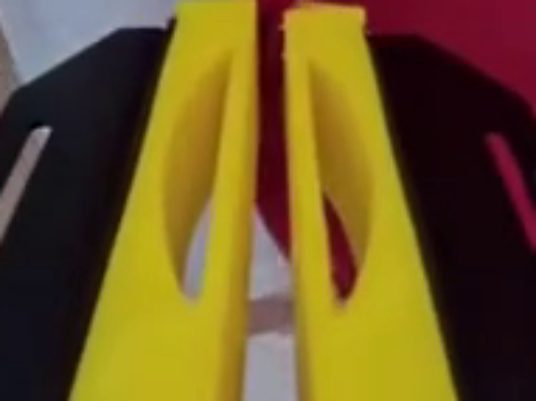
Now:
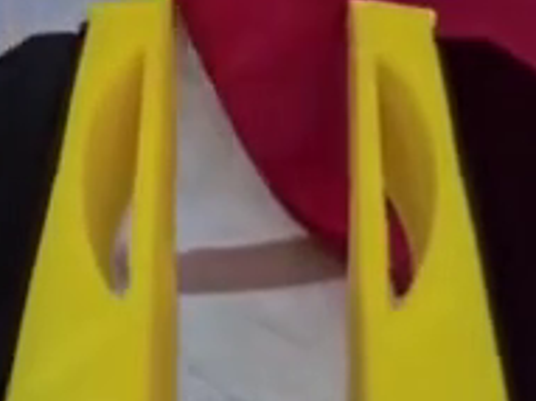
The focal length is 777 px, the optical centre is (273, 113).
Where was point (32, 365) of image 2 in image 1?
moved
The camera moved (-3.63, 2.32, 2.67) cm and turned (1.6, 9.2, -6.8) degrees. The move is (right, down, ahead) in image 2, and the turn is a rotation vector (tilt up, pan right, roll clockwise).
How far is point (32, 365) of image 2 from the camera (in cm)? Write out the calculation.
In image 1: it moved, so can't triangulate
Depth ≈ 7.2 cm
